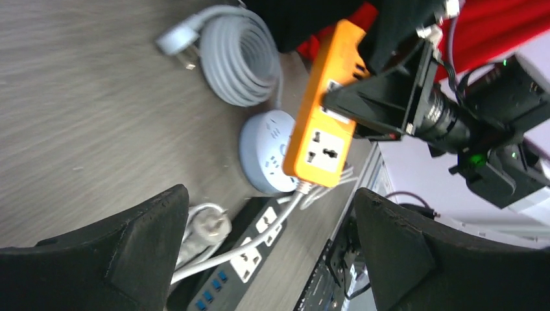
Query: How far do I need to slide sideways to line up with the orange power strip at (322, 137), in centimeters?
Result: Right: 4.6 cm.
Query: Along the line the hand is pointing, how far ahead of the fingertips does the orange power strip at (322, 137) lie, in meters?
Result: About 0.099 m.
